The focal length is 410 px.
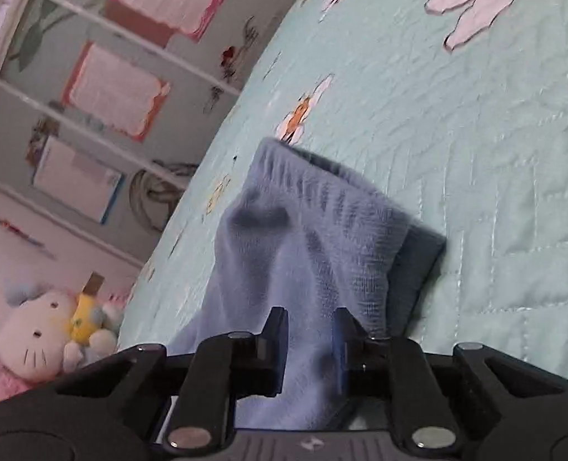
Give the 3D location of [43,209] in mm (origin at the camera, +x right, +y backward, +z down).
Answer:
(-1767, -2669, -141)

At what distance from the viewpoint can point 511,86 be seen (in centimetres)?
14.1

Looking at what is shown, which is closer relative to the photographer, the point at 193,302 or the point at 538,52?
the point at 538,52

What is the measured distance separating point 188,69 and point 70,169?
1074 millimetres

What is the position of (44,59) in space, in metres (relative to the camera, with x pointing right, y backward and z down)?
(-1.581, -2.204, -1.085)

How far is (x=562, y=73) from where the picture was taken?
0.377 feet

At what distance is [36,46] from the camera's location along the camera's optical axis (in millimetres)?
2159

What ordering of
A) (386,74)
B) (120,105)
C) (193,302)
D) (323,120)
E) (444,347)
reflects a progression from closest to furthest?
(444,347)
(386,74)
(323,120)
(193,302)
(120,105)

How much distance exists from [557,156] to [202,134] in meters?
2.565

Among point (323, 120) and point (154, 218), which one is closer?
point (323, 120)

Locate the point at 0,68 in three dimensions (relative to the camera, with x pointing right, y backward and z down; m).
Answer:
(-1.958, -2.185, -1.074)

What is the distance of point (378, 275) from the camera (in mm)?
134

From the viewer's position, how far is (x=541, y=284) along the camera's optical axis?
0.313ft

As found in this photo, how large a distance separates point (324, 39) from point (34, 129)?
8.536ft

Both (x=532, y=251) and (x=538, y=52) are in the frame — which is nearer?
(x=532, y=251)

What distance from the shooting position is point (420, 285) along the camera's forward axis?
0.435ft

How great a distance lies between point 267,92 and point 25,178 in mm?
2525

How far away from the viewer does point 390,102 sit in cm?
24.4

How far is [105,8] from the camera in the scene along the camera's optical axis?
6.878 feet

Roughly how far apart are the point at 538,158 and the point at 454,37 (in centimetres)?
12.3

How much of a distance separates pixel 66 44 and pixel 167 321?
2341mm

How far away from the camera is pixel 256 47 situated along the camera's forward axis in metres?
2.289

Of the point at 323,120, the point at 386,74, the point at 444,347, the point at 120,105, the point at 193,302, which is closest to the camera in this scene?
the point at 444,347
